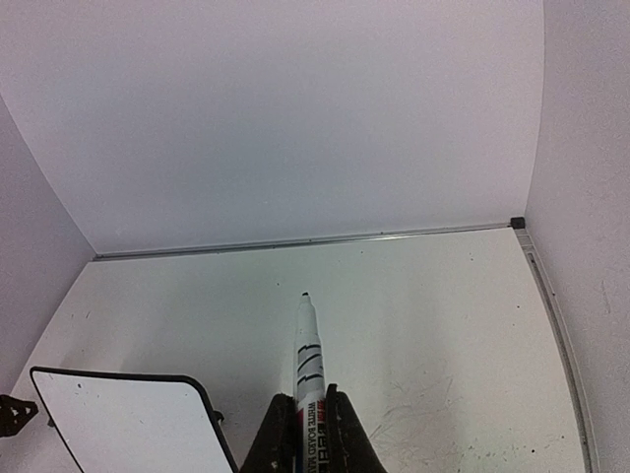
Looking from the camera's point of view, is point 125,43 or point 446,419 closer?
point 446,419

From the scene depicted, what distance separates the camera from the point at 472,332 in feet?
1.500

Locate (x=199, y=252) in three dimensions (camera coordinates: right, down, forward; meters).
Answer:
(-0.256, 0.037, 0.774)

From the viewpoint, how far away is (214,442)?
0.956 ft

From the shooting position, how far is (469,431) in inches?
13.80

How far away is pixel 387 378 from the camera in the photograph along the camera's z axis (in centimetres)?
44.0

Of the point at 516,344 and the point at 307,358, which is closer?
the point at 307,358

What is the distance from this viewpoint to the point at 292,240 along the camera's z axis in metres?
0.735

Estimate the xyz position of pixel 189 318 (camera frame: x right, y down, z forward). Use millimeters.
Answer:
(-227, 157, 613)

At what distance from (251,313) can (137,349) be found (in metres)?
0.245

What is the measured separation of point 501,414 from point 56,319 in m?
0.973

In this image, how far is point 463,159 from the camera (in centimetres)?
54.4

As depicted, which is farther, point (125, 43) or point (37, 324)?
point (37, 324)

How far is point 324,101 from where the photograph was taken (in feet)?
1.705

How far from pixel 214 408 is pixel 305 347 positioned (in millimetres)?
437

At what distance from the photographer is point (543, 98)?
429mm

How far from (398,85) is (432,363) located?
1.375 ft
